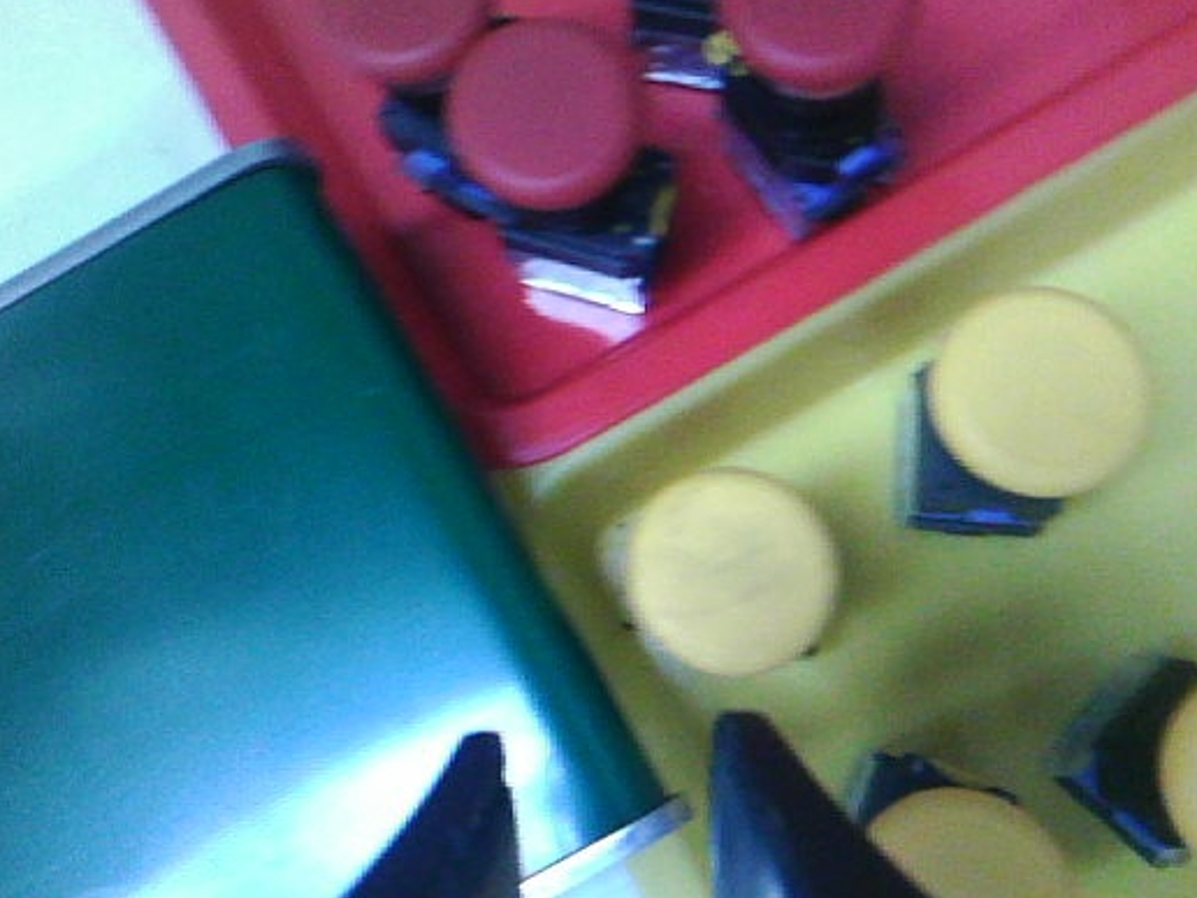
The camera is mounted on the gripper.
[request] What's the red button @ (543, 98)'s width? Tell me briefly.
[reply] Probably around 3.8 centimeters.
